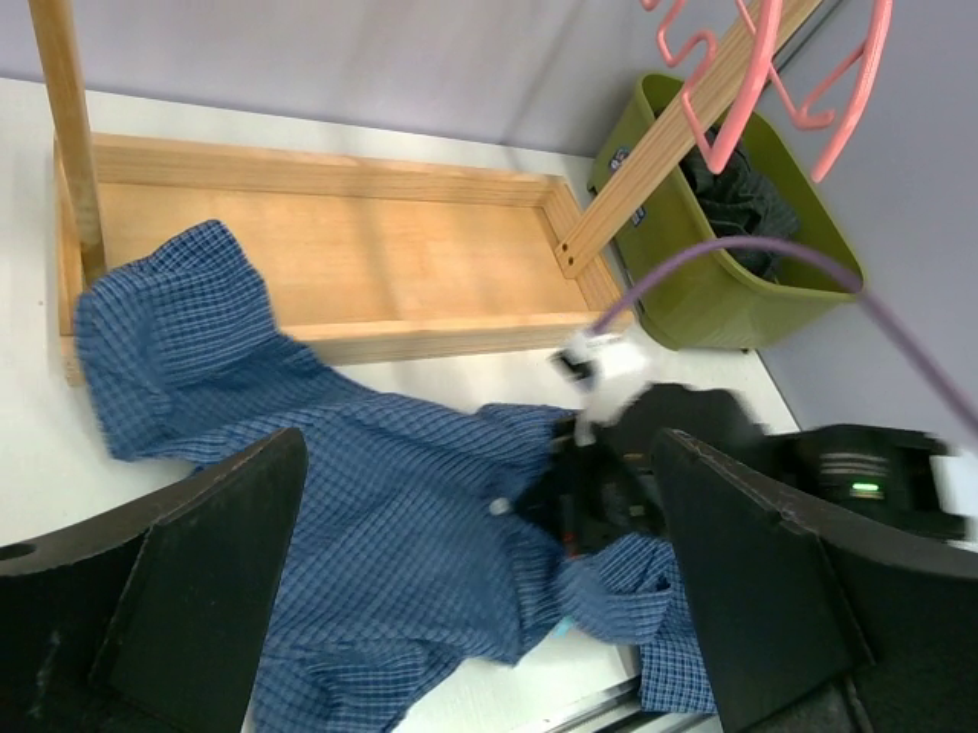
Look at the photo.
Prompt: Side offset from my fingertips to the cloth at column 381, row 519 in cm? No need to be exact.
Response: left 8cm

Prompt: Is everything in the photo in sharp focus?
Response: No, the black mechanism on the right is blurred while much of the background is clearer.

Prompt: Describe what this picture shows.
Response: A robot's gripper looks down on a crumpled piece of fabric on a white surface, with a blurry black mechanism on the right, a wooden frame with hooks above it and a bin in the corner.

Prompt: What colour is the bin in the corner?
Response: The bin is olive green.

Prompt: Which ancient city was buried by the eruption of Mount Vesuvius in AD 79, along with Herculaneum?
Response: Pompeii was buried by that eruption.

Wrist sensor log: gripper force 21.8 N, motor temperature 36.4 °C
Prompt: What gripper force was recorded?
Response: 21.8 N

